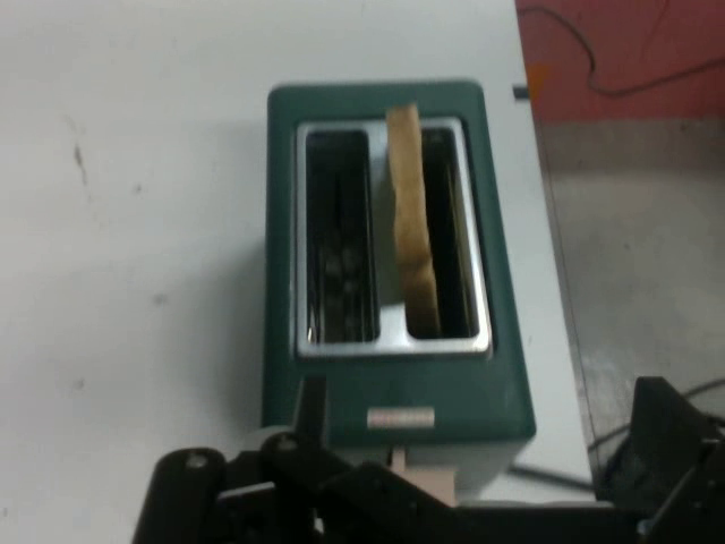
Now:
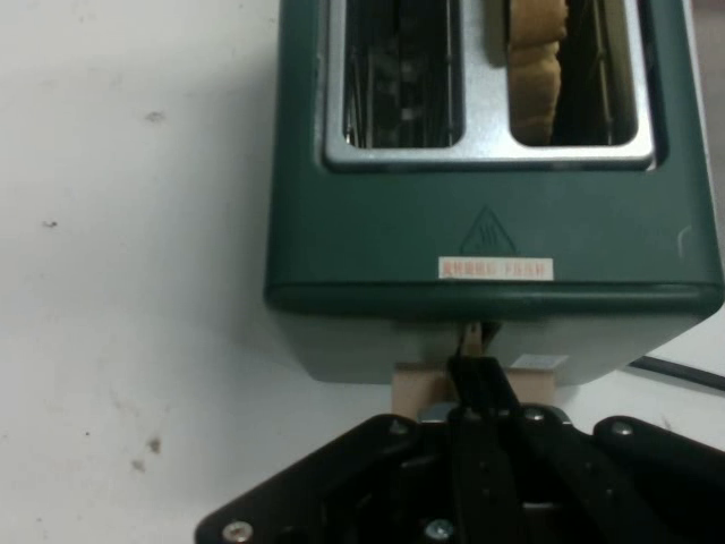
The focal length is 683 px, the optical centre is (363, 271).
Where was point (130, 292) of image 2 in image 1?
[143, 436]
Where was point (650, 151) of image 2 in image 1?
[488, 343]
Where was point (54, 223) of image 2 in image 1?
[82, 384]
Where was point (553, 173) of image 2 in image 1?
[432, 359]
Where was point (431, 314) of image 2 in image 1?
[364, 448]
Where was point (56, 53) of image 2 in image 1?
[83, 252]
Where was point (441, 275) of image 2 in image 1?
[369, 424]
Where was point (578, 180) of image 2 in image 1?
[447, 362]
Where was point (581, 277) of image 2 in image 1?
[451, 421]
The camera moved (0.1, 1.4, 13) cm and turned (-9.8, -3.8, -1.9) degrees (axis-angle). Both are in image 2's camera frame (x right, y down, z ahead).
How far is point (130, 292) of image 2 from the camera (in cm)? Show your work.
Match in image 1: (143, 436)
Lens distortion: small
Without the rotation = (143, 436) rotated by (9.8, 3.8, 1.9) degrees = (194, 308)
Shift in x = 194 - 130 = 64 px
Pixels from centre = 194 - 363 = -169 px
Depth = (focal length × move right - pixels from centre × move ahead) / shift = (683 × 0.1 - (-169) × 13) / 64 = (68.3 - (-2197)) / 64 = 2265.3 / 64 = 35.4 cm
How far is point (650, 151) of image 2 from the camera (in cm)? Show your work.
Match in image 1: (488, 343)
Lens distortion: small
Without the rotation = (488, 343) rotated by (9.8, 3.8, 1.9) degrees = (534, 231)
Shift in x = 534 - 650 = -116 px
Pixels from centre = 534 - 363 = 171 px
Depth = (focal length × move right - pixels from centre × move ahead) / shift = (683 × 0.1 - 171 × 13) / (-116) = (68.3 - 2223) / (-116) = -2154.7 / (-116) = 18.6 cm
